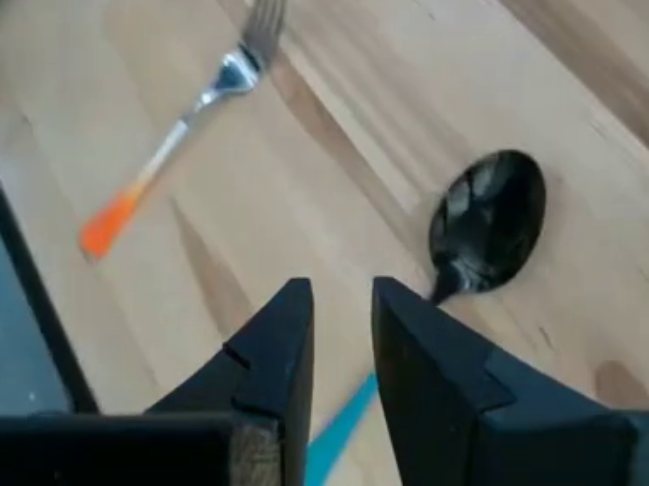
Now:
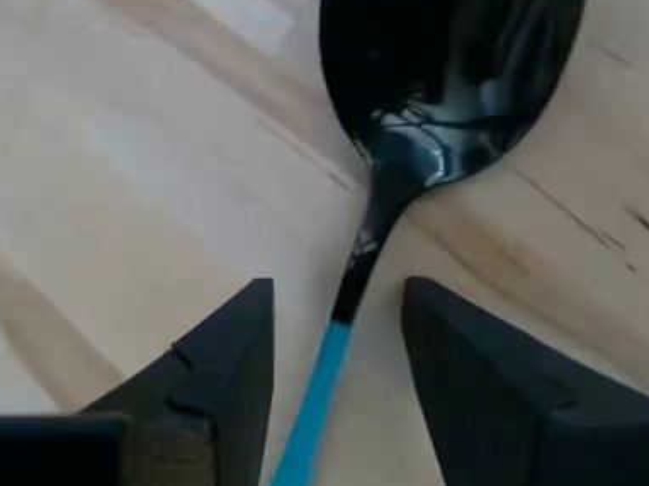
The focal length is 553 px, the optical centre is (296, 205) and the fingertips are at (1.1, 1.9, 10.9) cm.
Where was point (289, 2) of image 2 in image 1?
[421, 191]
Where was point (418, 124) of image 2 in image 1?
[463, 266]
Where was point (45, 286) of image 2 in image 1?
[239, 274]
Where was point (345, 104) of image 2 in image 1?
[434, 245]
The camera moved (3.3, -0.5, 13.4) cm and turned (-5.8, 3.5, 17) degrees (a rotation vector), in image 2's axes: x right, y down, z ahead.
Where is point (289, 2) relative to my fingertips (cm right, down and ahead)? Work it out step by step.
Match in image 1: (421, 191)
Lens distortion: small
Corrected for the turn = (421, 191) rotated by (5.8, -3.5, -17) degrees = (370, 105)
Shift in y = 105 - 2 = 103 px
Pixels from centre = 105 - 205 = -100 px
Depth = (focal length · move down - pixels from centre · move ahead) / shift = (553 · (-0.5) - (-100) · 13.4) / 103 = (-276.5 - (-1340)) / 103 = 1063.5 / 103 = 10.3 cm
Right of the camera = (x - centre x) · depth / focal length = (289 - 296) · 10.3 / 553 = -0.1 cm
Down from the camera = (y - centre y) · depth / focal length = (2 - 205) · 10.3 / 553 = -3.8 cm
Offset = (right, down, depth) - fingertips = (-0.1, -3.8, 10.3) - (1.1, 1.9, 10.9) = (-1.2, -5.7, -0.6) cm
Between the fingers? no
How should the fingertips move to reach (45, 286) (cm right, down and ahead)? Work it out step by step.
Match in image 1: (239, 274)
Lens distortion: small
Corrected for the turn = (239, 274) rotated by (5.8, -3.5, -17) degrees = (220, 237)
Shift in x = 220 - 45 = 175 px
Pixels from centre = 220 - 296 = -76 px
Depth = (focal length · move right - pixels from centre · move ahead) / shift = (553 · 3.3 - (-76) · 13.4) / 175 = (1824.9 - (-1018.4)) / 175 = 2843.3 / 175 = 16.2 cm
Right of the camera = (x - centre x) · depth / focal length = (45 - 296) · 16.2 / 553 = -7.4 cm
Down from the camera = (y - centre y) · depth / focal length = (286 - 205) · 16.2 / 553 = 2.4 cm
Offset = (right, down, depth) - fingertips = (-7.4, 2.4, 16.2) - (1.1, 1.9, 10.9) = (-8.5, 0.5, 5.3) cm
Between the fingers? no
